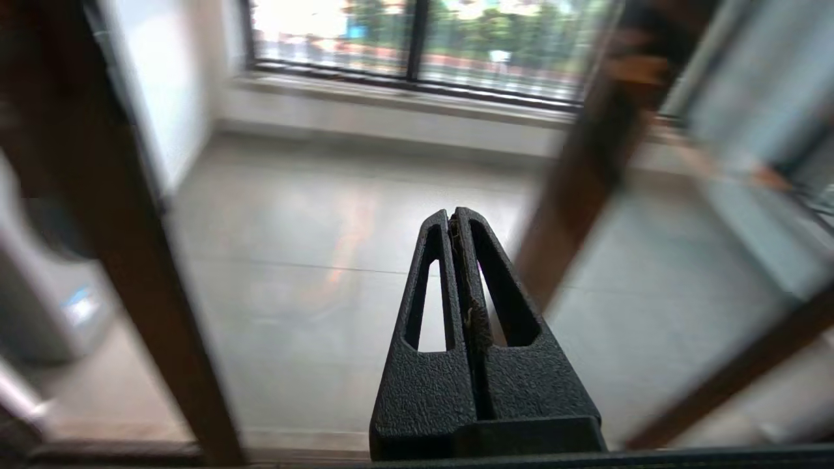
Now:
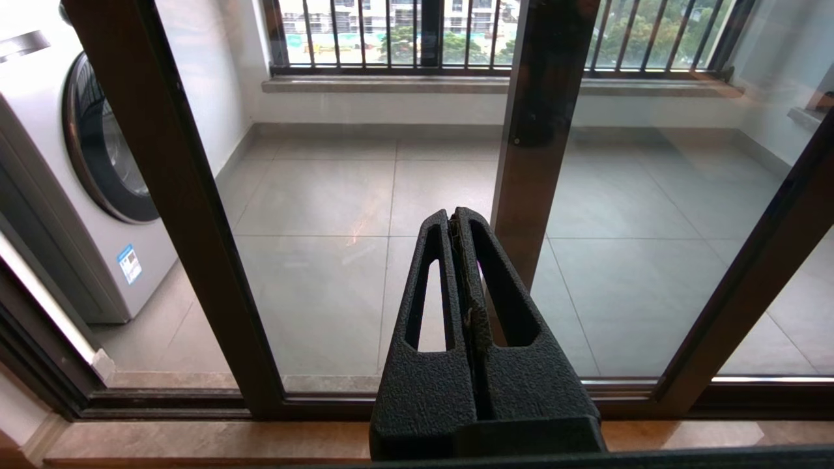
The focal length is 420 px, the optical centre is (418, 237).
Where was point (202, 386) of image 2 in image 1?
[157, 439]
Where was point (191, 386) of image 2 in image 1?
[146, 440]
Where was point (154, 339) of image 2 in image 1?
[103, 383]
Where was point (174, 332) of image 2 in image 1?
[127, 371]
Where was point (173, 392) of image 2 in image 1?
[127, 448]
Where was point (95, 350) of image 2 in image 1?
[38, 405]
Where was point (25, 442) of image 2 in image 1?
out of view
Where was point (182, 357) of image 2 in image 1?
[136, 401]
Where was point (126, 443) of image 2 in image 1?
out of view
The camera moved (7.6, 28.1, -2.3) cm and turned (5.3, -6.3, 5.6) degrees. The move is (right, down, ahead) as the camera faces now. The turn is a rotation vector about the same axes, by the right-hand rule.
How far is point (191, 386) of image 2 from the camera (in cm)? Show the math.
In image 1: (146, 440)
Lens distortion: small
With the camera's turn undone = (146, 440) rotated by (-5.3, 6.3, -5.6) degrees = (218, 500)
Disparity in y = 500 − 386 = 114 px
Pixels from centre = 500 − 237 = 263 px
Depth = (focal length × move down − pixels from centre × move ahead) ÷ disparity = (420 × 28.1 − 263 × (-2.3)) ÷ 114 = (11802 − (-604.9)) ÷ 114 = 12406.9 ÷ 114 = 108.8 cm
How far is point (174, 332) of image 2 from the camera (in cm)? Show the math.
In image 1: (127, 371)
Lens distortion: small
With the camera's turn undone = (127, 371) rotated by (-5.3, 6.3, -5.6) degrees = (197, 430)
Disparity in y = 430 − 332 = 98 px
Pixels from centre = 430 − 237 = 193 px
Depth = (focal length × move down − pixels from centre × move ahead) ÷ disparity = (420 × 28.1 − 193 × (-2.3)) ÷ 98 = (11802 − (-443.9)) ÷ 98 = 12245.9 ÷ 98 = 125.0 cm
